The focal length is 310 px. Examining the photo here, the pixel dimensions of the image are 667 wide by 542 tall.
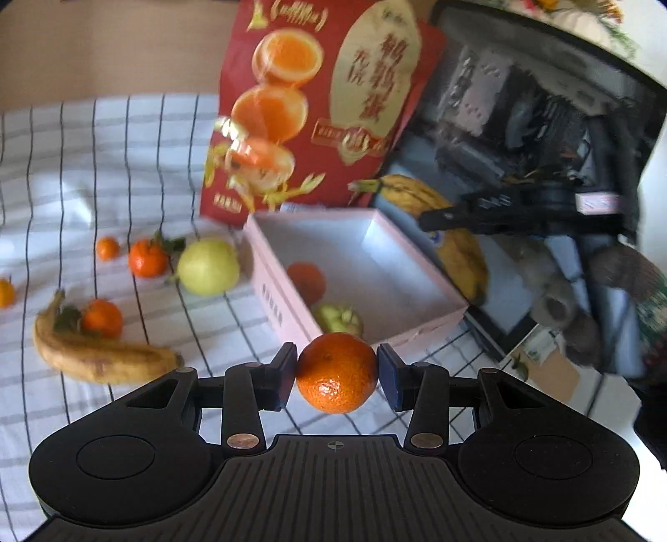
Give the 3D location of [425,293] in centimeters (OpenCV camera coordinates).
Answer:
(11.8, 2.6, 39.2)

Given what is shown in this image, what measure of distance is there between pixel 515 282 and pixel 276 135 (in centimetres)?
34.4

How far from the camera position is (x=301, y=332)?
263 mm

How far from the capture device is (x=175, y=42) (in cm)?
26.5

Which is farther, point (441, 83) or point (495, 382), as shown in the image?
point (441, 83)

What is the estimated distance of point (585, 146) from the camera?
1.042ft

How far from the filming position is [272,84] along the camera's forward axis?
0.978 ft

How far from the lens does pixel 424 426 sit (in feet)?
0.217

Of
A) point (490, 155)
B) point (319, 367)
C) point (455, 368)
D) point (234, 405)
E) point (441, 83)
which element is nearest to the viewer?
point (234, 405)

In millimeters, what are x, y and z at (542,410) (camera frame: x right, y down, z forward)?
(54, 36, 62)

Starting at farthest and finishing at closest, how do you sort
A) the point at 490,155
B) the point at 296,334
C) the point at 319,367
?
the point at 490,155 > the point at 296,334 > the point at 319,367

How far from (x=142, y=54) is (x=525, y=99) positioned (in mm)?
500

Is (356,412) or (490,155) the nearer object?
(356,412)

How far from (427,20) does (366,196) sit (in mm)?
294

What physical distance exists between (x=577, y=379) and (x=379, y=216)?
468 millimetres

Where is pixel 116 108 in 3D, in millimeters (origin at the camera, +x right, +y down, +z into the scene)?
(-272, -206, 275)

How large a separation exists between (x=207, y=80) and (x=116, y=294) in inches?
11.38

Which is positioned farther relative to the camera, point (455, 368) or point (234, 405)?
point (455, 368)

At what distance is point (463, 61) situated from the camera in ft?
1.396

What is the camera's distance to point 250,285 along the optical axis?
0.349 meters

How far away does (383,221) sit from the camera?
1.435 ft

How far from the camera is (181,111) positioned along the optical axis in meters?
0.333

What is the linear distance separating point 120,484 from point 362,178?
0.428 metres
